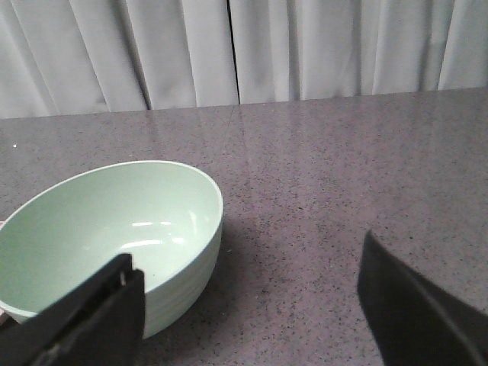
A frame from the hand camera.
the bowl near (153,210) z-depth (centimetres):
42.0
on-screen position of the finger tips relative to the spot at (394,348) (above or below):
above
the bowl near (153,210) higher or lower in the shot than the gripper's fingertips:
higher
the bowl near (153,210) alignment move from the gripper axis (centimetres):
10.4 left; 11.4 down
